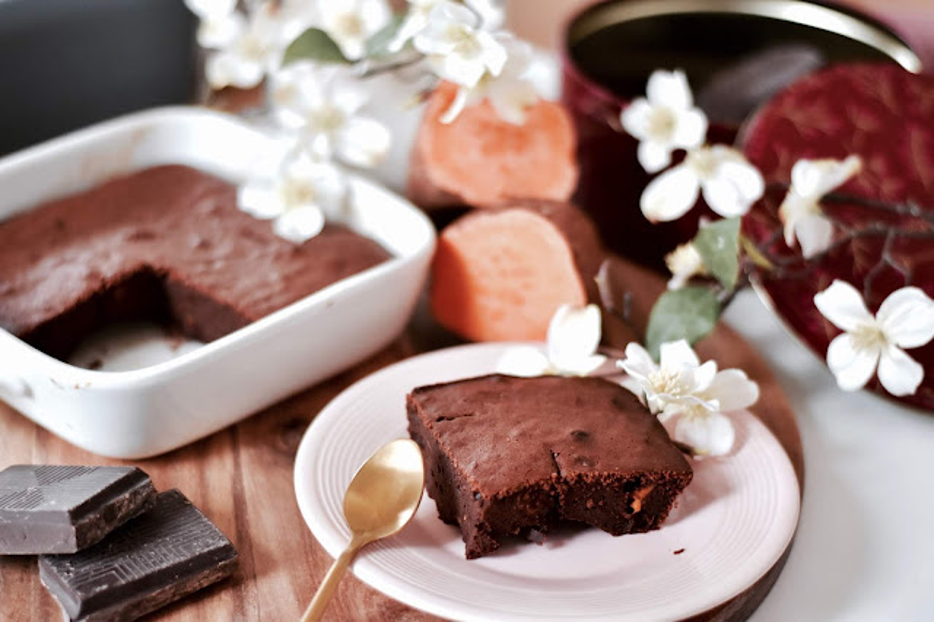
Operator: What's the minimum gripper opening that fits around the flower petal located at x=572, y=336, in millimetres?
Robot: The physical width of the flower petal located at x=572, y=336 comes out to 20mm.
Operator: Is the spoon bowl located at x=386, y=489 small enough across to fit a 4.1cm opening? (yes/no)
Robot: yes
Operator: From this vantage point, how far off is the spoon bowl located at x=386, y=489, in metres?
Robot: In camera coordinates, the spoon bowl located at x=386, y=489 has a depth of 0.58m.
